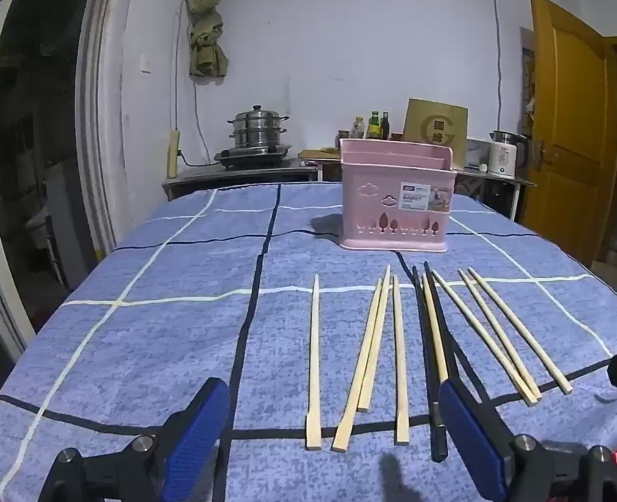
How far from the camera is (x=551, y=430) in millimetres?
115

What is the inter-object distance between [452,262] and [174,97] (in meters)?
1.542

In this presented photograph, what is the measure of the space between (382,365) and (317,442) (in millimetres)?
77

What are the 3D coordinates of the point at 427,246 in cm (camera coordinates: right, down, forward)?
(15.6, -0.9, 37.5)

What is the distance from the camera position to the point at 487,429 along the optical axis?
0.063 metres

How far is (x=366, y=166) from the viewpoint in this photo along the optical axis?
1.131 ft

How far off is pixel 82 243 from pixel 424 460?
190.0 cm

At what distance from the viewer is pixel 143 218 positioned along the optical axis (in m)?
1.199

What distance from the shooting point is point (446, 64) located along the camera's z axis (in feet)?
4.703

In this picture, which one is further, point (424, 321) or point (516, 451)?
point (424, 321)

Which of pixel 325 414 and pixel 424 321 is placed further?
pixel 424 321

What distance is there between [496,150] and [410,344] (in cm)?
144.1

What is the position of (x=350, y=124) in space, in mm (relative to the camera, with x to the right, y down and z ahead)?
(230, -757, 1653)

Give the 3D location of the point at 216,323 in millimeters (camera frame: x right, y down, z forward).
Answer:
(-79, 59, 241)

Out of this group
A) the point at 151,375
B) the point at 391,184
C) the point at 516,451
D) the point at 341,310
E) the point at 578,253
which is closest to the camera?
the point at 516,451

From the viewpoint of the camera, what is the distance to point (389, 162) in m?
0.382

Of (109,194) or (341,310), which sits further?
(109,194)

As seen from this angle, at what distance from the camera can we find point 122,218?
3.601ft

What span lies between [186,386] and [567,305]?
386 mm

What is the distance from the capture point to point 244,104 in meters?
1.644

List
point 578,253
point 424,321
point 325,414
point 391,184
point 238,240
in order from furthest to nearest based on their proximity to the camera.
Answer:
point 578,253
point 238,240
point 391,184
point 424,321
point 325,414

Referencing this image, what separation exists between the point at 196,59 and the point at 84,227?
3.704 ft

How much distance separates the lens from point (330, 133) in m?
1.683
